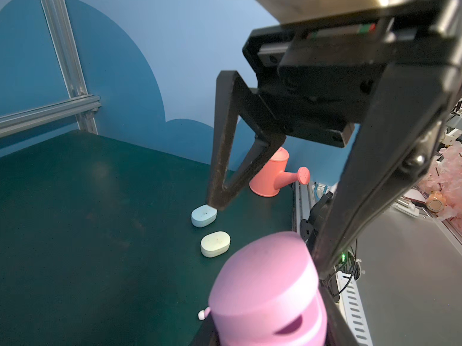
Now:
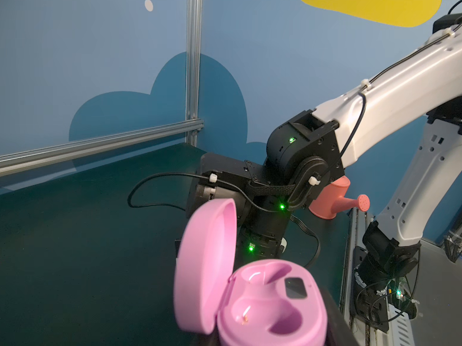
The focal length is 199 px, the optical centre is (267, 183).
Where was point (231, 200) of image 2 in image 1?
moved
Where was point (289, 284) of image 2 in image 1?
moved
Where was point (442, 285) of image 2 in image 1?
[376, 236]
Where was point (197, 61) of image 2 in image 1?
[62, 8]
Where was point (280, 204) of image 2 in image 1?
moved
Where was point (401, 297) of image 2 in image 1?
[346, 259]
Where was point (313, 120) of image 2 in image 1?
moved
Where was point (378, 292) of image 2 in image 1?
[326, 264]
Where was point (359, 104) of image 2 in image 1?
moved
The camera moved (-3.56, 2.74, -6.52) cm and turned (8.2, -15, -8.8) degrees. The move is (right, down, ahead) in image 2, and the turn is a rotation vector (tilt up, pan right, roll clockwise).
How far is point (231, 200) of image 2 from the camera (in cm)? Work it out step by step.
Same point in image 1: it moved, so can't triangulate
Estimated depth ≈ 9.0 cm
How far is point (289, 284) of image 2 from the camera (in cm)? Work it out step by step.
Same point in image 1: it moved, so can't triangulate
Estimated depth ≈ 7.8 cm
